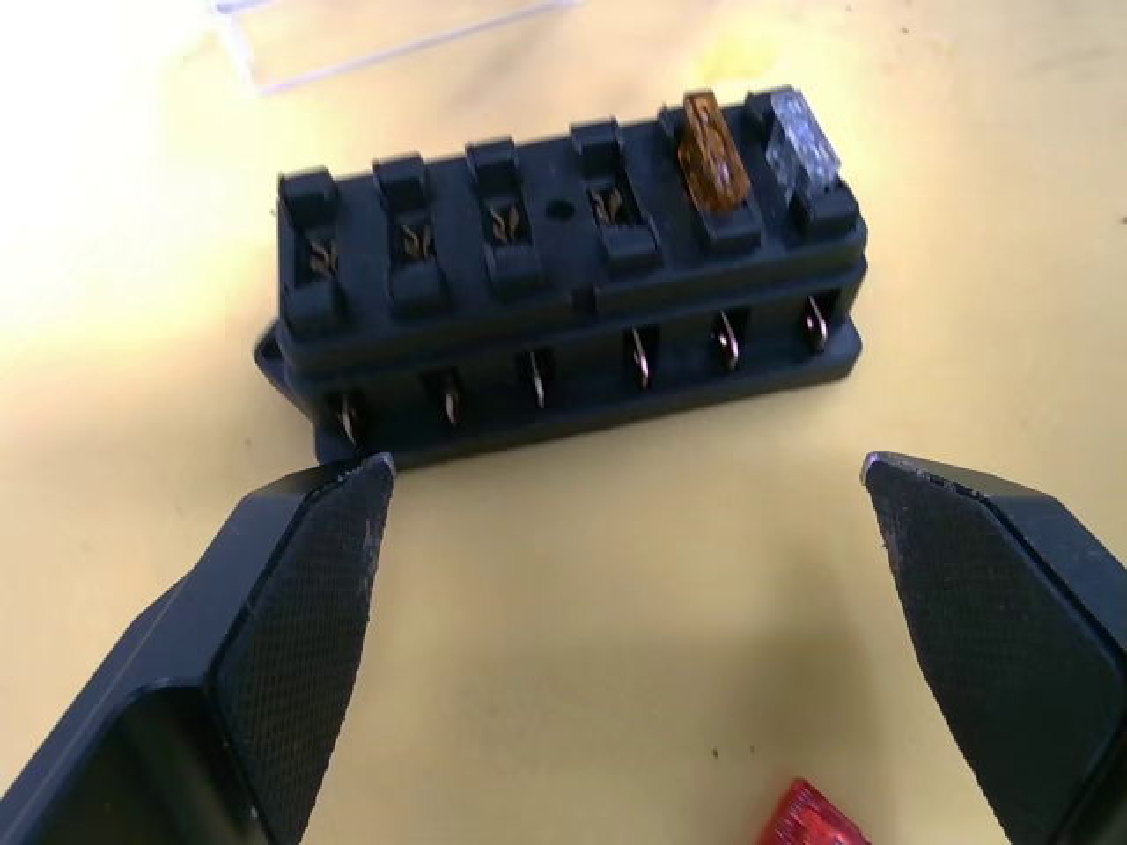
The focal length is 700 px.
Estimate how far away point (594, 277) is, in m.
0.115
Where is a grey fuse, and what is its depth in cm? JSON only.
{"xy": [803, 162], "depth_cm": 11.6}
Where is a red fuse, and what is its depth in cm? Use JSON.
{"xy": [807, 819], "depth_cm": 10.0}
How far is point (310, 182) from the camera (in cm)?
11.8
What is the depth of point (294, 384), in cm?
11.5
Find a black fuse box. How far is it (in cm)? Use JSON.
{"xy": [502, 294], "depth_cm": 11.2}
